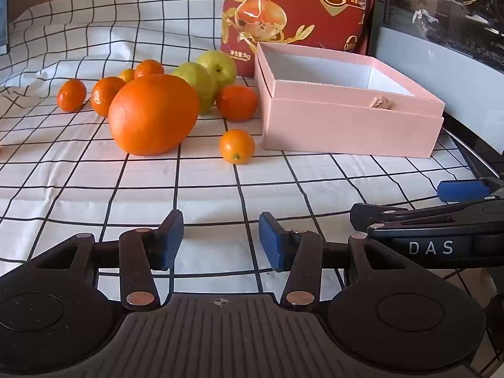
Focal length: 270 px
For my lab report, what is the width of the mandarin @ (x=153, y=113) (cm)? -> 8 cm
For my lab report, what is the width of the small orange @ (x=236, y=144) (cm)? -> 3 cm
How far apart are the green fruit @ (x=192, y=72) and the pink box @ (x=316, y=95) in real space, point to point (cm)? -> 13 cm
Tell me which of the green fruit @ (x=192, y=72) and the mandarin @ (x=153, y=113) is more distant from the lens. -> The green fruit
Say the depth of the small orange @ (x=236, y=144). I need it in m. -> 0.22 m
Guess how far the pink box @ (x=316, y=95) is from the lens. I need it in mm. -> 219 mm
